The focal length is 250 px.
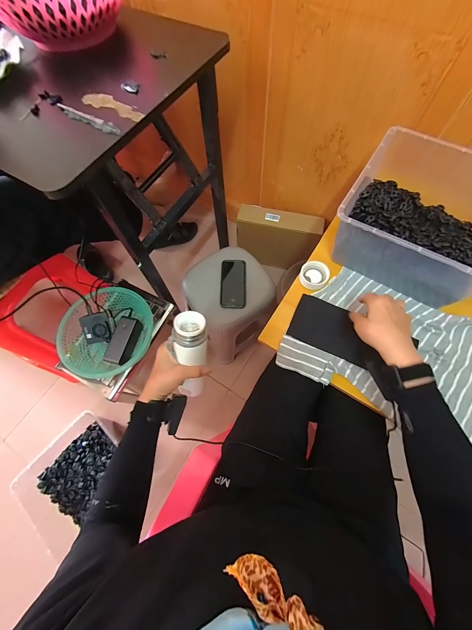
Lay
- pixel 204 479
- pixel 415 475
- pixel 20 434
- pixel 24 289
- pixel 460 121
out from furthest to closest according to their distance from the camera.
pixel 20 434 > pixel 24 289 > pixel 460 121 > pixel 204 479 > pixel 415 475

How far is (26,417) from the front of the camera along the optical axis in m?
1.00

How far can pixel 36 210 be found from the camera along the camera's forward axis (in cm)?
61.5

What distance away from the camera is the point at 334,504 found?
43.0 cm

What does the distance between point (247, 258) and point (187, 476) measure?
2.039ft

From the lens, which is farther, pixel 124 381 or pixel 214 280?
pixel 214 280

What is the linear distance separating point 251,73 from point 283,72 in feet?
0.31

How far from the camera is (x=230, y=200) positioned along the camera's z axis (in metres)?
1.13

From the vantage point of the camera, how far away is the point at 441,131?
0.57 m

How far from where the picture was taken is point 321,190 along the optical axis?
85.9 cm

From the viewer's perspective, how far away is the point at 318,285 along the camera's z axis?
0.55 m

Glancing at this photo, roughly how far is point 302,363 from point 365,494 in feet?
0.78

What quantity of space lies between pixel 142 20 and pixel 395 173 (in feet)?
2.27

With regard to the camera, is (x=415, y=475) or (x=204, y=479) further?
(x=204, y=479)

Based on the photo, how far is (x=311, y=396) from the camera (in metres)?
0.59

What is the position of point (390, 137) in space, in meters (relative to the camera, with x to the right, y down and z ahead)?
(0.332, -0.381, 0.542)

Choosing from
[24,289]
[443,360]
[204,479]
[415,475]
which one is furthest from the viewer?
[24,289]

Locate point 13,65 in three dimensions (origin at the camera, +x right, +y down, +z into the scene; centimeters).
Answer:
(-42.8, -48.0, 48.4)

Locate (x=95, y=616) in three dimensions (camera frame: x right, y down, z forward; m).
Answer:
(-0.109, 0.234, 0.196)

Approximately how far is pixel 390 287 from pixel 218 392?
692 millimetres

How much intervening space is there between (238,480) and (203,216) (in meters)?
1.22

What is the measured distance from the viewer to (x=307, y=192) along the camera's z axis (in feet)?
2.99

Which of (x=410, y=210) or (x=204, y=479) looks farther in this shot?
(x=410, y=210)
